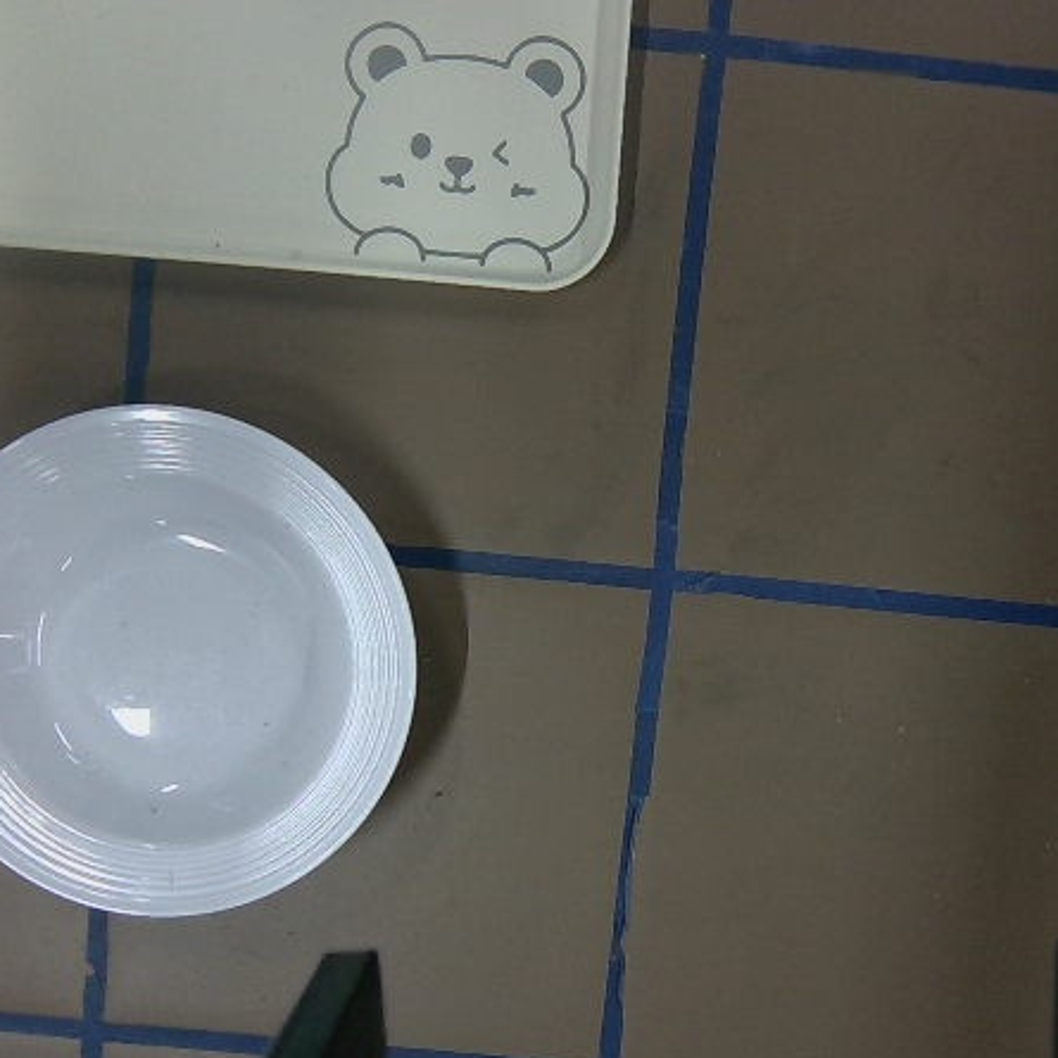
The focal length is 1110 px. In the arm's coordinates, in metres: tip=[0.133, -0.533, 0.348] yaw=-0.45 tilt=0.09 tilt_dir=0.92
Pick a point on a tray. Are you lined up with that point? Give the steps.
Tray: at (431, 141)
Spot straight below the gripper: (645, 681)
Error right in the image ≈ -0.090 m
Error up in the image ≈ 0.244 m
Image right, in the arm's axes = (cos(yaw), sin(yaw)) = (cos(-0.45), sin(-0.45)) = (0.900, -0.435)
Image up, in the arm's axes = (-sin(yaw), cos(yaw)) = (0.435, 0.900)
Move = error right × image right + error up × image up = -0.090 × (0.900, -0.435) + 0.244 × (0.435, 0.900) = (0.025, 0.259) m
New position = tip + move = (0.133, -0.533) + (0.025, 0.259) = (0.158, -0.274) m
Length of the move = √(0.025² + 0.259²) = 0.260 m
Lined up (within 0.02 m)? 0.260 ≥ 0.02, so no
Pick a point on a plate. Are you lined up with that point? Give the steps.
Plate: at (158, 631)
Spot straight below the gripper: (645, 681)
Error right in the image ≈ -0.222 m
Error up in the image ≈ 0.029 m
Image right, in the arm's axes = (cos(yaw), sin(yaw)) = (cos(-0.45), sin(-0.45)) = (0.900, -0.435)
Image up, in the arm's axes = (-sin(yaw), cos(yaw)) = (0.435, 0.900)
Move = error right × image right + error up × image up = -0.222 × (0.900, -0.435) + 0.029 × (0.435, 0.900) = (-0.187, 0.123) m
New position = tip + move = (0.133, -0.533) + (-0.187, 0.123) = (-0.054, -0.410) m
Length of the move = √((-0.187)² + 0.123²) = 0.224 m
Lined up (within 0.02 m)? 0.224 ≥ 0.02, so no
